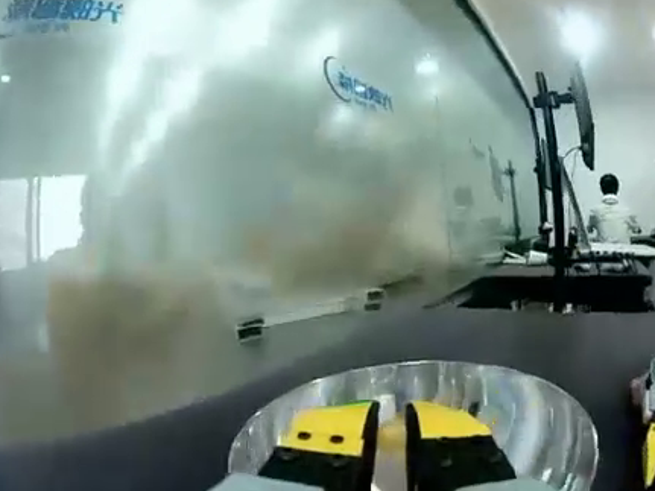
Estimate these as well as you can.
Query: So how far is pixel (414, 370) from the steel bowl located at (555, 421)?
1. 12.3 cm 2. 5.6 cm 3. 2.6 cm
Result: 1. 12.3 cm
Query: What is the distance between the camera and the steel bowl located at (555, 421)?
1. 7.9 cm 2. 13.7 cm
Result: 2. 13.7 cm
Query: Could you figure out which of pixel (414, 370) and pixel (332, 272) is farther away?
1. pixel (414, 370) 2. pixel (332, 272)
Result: 2. pixel (332, 272)
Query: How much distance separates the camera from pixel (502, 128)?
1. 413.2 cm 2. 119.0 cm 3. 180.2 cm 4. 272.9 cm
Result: 3. 180.2 cm
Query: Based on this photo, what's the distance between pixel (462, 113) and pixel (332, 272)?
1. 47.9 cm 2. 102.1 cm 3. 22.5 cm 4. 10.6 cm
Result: 2. 102.1 cm
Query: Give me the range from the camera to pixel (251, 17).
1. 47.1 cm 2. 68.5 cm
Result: 1. 47.1 cm
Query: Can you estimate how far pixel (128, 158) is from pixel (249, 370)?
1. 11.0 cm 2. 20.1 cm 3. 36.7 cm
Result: 3. 36.7 cm
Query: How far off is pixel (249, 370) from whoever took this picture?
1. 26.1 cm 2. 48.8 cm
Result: 2. 48.8 cm
